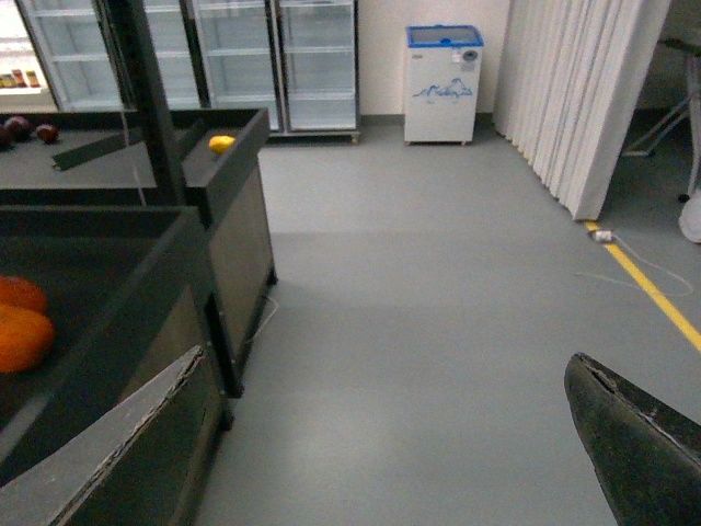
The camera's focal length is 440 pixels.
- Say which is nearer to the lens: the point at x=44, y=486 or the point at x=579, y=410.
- The point at x=44, y=486.
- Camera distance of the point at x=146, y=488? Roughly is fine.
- 75mm.
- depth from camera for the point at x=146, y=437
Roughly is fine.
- 74mm.
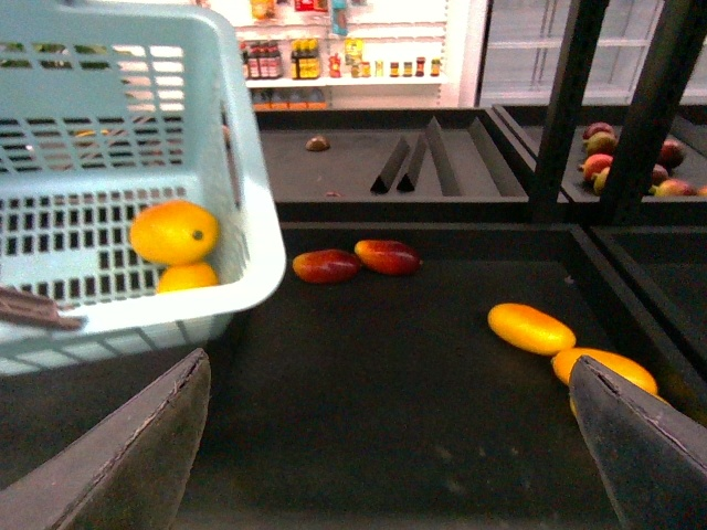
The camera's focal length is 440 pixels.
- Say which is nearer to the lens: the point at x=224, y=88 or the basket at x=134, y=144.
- The point at x=224, y=88.
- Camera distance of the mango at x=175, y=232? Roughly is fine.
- 406mm.
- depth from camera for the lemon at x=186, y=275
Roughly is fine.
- 414mm.
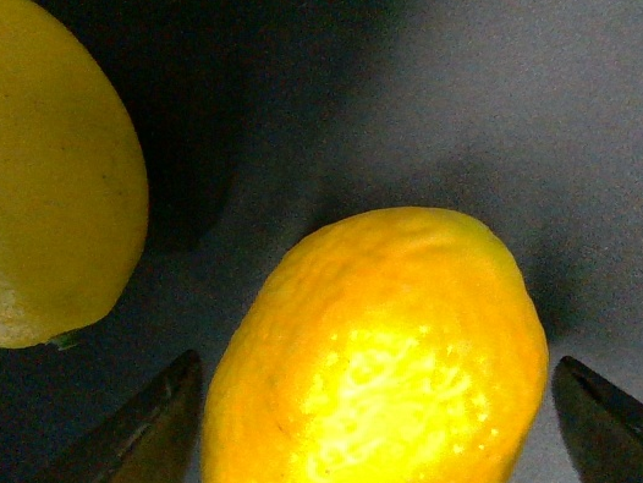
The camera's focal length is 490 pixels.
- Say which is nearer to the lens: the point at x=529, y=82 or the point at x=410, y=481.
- The point at x=410, y=481.
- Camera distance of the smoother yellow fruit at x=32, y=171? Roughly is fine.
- 85mm.
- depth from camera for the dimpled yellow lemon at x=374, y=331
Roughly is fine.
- 68mm.
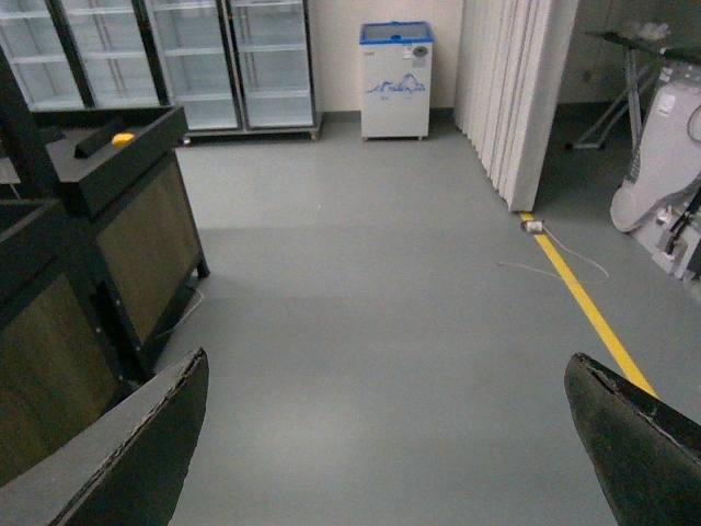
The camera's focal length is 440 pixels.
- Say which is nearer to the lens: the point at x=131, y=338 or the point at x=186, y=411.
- The point at x=186, y=411.
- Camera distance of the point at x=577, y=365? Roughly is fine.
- 96mm.
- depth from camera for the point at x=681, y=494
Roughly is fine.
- 69mm.
